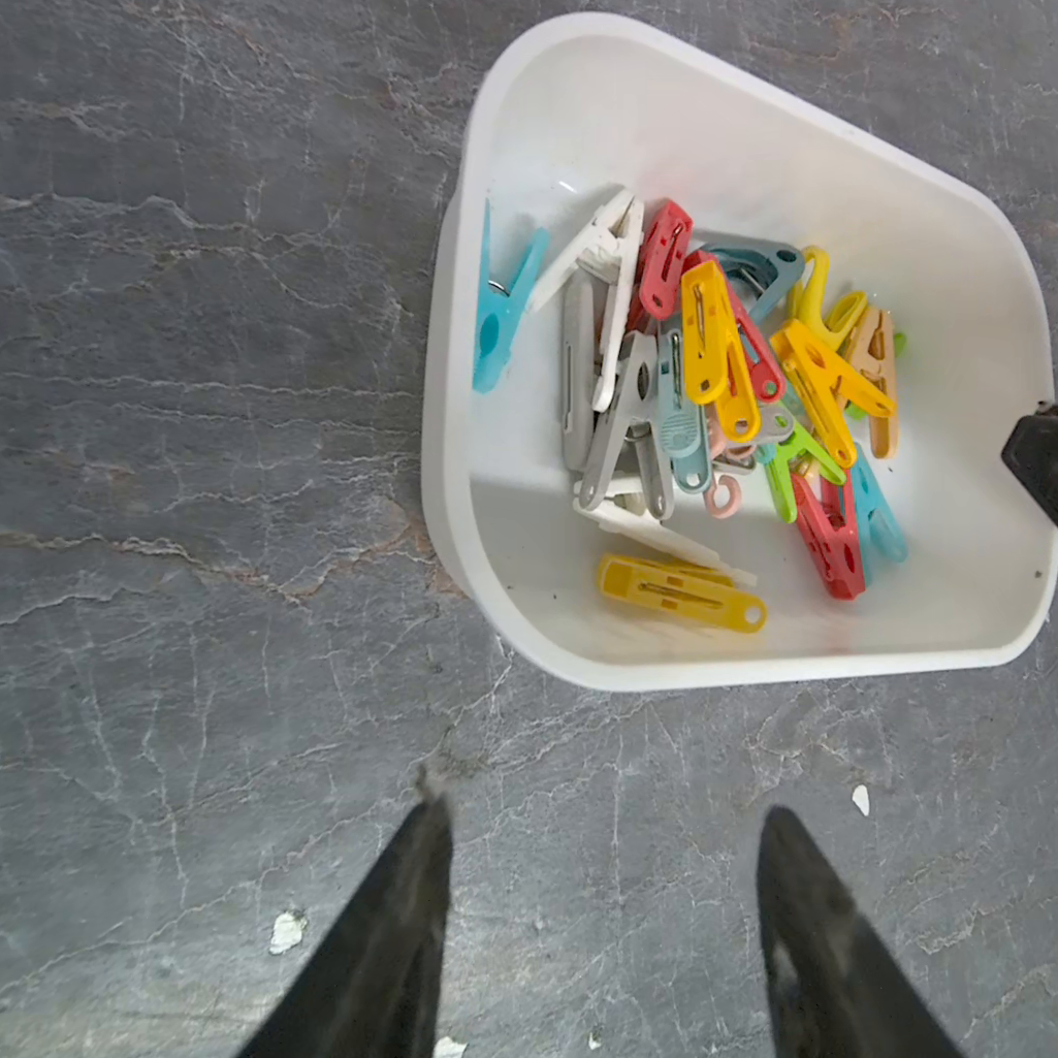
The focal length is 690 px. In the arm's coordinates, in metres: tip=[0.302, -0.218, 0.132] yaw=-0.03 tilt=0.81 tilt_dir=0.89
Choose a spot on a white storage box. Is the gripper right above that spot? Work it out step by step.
White storage box: at (605, 106)
Going straight down, the gripper lands at: (369, 689)
Error right in the picture ≈ 0.051 m
Error up in the picture ≈ 0.161 m
Picture right, in the arm's axes = (cos(yaw), sin(yaw)) = (cos(-0.03), sin(-0.03)) = (1.000, -0.030)
Picture up, in the arm's axes = (-sin(yaw), cos(yaw)) = (0.030, 1.000)
Move = error right × picture right + error up × picture up = 0.051 × (1.000, -0.030) + 0.161 × (0.030, 1.000) = (0.056, 0.159) m
Goal = tip + move = (0.302, -0.218) + (0.056, 0.159) = (0.358, -0.059) m
Distance to move = √(0.056² + 0.159²) = 0.169 m
Lined up (within 0.02 m)? 0.169 ≥ 0.02, so no
